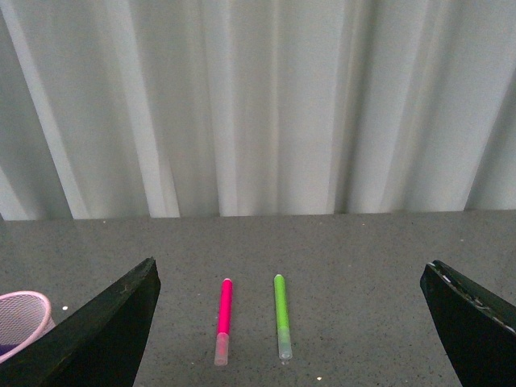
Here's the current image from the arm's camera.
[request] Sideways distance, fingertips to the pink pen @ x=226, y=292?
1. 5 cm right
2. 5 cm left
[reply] 2.
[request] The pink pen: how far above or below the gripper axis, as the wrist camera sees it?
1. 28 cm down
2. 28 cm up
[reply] 1.
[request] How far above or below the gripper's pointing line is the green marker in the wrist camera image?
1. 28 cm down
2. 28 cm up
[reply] 1.
